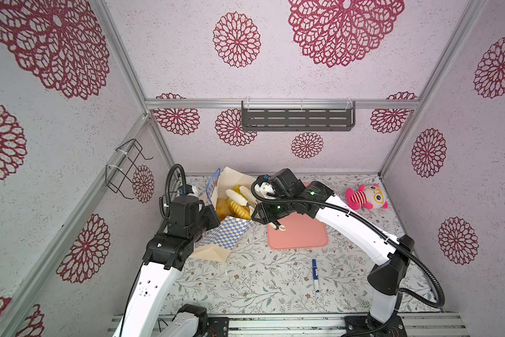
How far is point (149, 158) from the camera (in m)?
0.900
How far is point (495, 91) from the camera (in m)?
0.658
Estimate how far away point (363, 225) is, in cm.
48.8
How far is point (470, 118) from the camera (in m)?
0.734
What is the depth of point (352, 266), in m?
0.903
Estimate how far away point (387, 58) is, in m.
0.834
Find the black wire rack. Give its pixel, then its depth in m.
(130, 152), 0.829 m
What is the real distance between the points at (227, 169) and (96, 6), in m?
0.648
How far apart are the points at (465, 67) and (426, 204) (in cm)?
52.3
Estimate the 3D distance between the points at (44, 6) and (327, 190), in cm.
83.9
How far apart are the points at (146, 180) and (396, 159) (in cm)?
125.9
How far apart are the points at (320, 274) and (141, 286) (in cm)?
65.8
